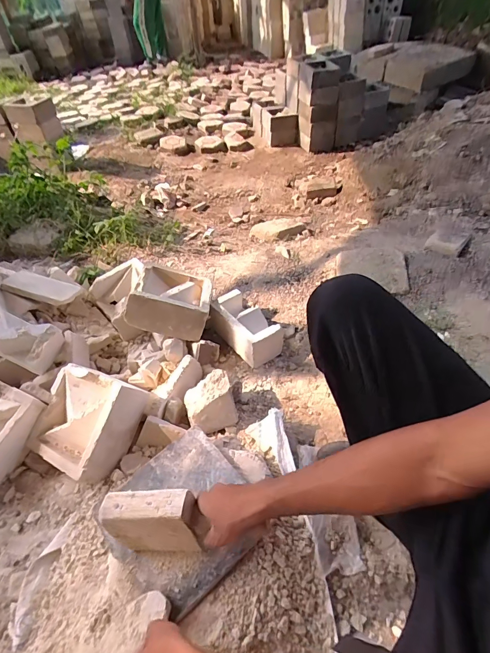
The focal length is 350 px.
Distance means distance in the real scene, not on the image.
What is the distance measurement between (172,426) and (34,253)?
1.01 meters

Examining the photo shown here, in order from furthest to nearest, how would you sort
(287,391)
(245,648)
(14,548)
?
(287,391) → (14,548) → (245,648)

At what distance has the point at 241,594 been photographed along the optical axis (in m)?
0.55

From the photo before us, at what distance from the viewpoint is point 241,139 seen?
2.53m

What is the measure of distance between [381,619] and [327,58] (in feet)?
8.82

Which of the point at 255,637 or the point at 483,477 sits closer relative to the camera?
the point at 483,477

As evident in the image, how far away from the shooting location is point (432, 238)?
1.19m

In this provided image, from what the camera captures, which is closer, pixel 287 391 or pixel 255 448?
pixel 255 448

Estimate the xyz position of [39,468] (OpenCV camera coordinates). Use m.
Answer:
(-0.453, 0.314, 0.780)

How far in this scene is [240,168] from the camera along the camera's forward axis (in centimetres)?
240.1

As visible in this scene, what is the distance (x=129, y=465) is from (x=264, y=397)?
1.098 feet

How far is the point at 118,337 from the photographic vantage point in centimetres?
106.0

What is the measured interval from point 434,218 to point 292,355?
2.846 feet

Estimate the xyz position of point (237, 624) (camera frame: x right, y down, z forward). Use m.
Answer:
(-0.011, 0.443, 0.527)

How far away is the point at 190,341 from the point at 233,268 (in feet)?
1.26

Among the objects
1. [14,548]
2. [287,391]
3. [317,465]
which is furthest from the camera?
[287,391]

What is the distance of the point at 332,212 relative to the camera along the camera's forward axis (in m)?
1.90

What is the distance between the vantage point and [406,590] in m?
0.58

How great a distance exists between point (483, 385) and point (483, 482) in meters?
0.16

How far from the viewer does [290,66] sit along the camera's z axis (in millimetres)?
2273

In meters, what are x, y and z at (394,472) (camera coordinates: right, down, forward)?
(0.156, 0.153, 0.371)

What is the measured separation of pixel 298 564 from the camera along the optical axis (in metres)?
0.59

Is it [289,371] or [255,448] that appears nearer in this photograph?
[255,448]
